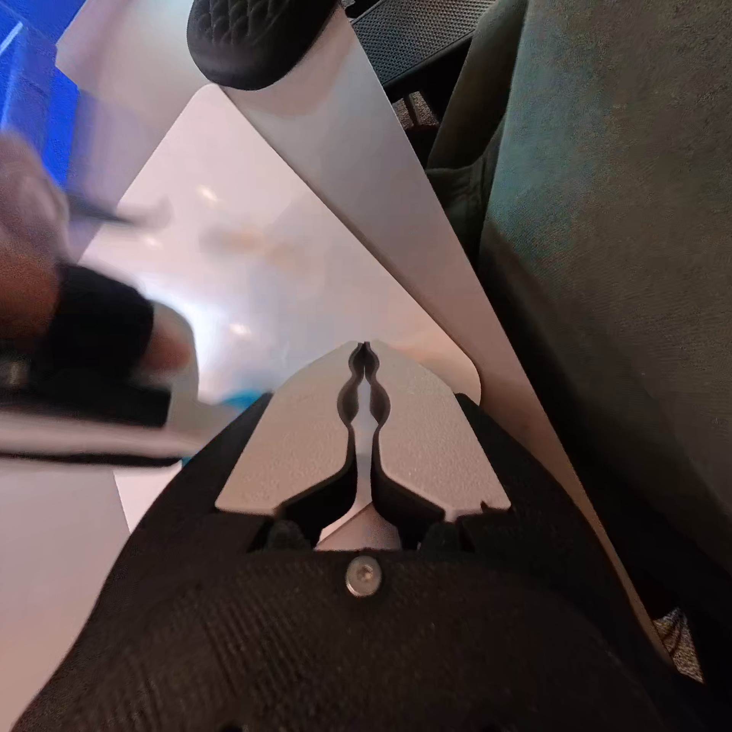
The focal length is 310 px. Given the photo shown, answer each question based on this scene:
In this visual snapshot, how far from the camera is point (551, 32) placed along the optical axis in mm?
103

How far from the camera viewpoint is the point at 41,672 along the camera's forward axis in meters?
0.22

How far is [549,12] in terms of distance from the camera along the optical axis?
0.10m

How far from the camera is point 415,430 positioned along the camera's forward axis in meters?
0.08

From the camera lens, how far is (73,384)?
75 mm

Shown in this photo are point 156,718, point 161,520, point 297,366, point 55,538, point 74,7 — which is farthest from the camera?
point 74,7

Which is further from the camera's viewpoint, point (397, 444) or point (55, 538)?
point (55, 538)

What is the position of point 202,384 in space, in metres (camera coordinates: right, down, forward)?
(-0.104, 0.011, 0.195)

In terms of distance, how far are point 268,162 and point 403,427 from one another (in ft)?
0.66

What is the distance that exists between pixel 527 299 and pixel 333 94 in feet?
0.57

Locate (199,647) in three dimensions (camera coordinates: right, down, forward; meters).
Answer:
(-0.023, 0.039, 0.042)

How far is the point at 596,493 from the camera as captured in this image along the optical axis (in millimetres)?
109

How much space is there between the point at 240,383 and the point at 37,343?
0.357 feet

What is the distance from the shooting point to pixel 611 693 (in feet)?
0.13

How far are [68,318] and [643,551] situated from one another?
184 millimetres

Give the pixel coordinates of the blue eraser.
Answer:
(245, 396)

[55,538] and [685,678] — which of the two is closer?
[685,678]

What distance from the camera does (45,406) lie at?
7.1 centimetres
